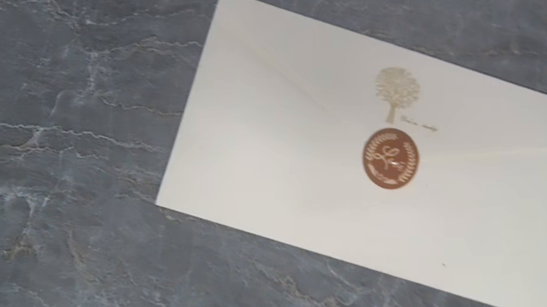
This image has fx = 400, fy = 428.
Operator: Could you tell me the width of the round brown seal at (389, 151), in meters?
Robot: I'd estimate 0.030 m.
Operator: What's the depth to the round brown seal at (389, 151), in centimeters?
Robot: Close to 20.9 cm.
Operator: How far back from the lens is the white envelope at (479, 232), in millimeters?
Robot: Around 208 mm.
